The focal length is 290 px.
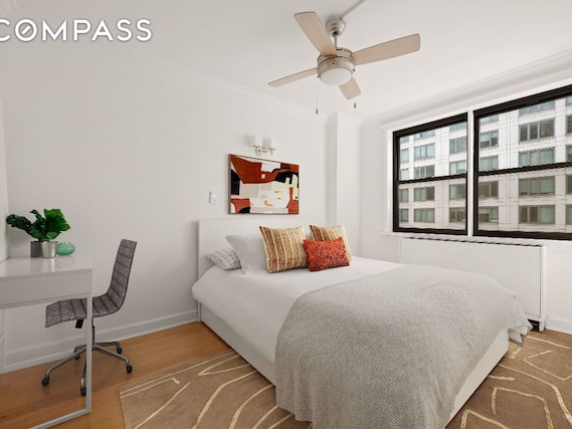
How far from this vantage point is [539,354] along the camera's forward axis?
2262mm

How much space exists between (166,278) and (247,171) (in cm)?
141

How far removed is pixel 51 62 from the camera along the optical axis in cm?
231

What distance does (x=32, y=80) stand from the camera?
2229mm

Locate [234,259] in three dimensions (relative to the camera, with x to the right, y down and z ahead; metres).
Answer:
(-0.47, 0.42, 2.70)

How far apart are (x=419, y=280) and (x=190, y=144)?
242 cm

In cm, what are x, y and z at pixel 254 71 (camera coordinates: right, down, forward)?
(-30, -141, 288)

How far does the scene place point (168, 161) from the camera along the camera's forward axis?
2.82 m

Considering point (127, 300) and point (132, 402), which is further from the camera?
point (127, 300)

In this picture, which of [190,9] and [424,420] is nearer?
[424,420]

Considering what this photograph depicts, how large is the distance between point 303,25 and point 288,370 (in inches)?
75.4

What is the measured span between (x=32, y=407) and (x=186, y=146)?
2.22m

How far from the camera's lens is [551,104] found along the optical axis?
292cm

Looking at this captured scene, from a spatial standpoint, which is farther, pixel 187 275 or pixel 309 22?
pixel 187 275

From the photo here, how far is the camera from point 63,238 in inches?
91.3

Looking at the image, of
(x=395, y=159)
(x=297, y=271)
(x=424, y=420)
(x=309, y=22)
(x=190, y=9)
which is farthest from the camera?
(x=395, y=159)

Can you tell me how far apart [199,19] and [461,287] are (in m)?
2.62

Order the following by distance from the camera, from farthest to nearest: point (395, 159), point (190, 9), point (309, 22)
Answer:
1. point (395, 159)
2. point (190, 9)
3. point (309, 22)

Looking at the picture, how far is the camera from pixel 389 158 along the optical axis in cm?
413

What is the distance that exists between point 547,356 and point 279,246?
2.28 m

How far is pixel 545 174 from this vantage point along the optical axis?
2934mm

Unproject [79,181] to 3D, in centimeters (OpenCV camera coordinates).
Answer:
(-166, -27, 239)

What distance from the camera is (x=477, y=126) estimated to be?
3.37 meters
